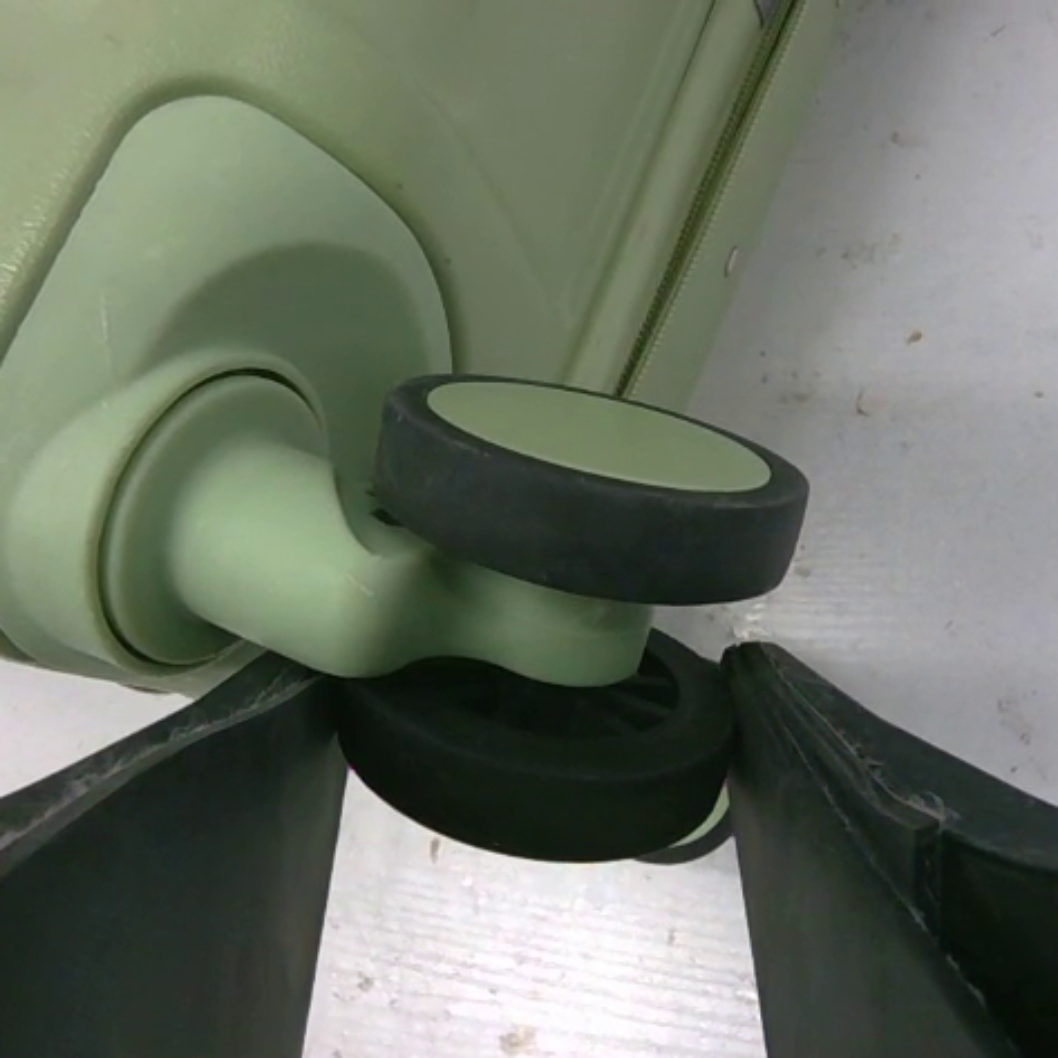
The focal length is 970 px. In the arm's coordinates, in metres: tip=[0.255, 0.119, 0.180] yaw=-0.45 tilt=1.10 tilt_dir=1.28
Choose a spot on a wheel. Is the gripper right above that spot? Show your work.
Wheel: at (533, 770)
Spot straight below the gripper: (536, 654)
Gap right in the image ~ 0.013 m
Gap up in the image ~ -0.016 m
Image right, in the arm's axes = (cos(yaw), sin(yaw)) = (cos(-0.45), sin(-0.45)) = (0.900, -0.435)
Image up, in the arm's axes = (-sin(yaw), cos(yaw)) = (0.435, 0.900)
Move = gap right * image right + gap up * image up = 0.013 * (0.900, -0.435) + (-0.016) * (0.435, 0.900) = (0.005, -0.020) m
New position = tip + move = (0.255, 0.119) + (0.005, -0.020) = (0.260, 0.099) m
Length of the move = sqrt(0.005**2 + (-0.020)**2) = 0.021 m
Lined up (within 0.02 m)? 0.021 >= 0.02, so no
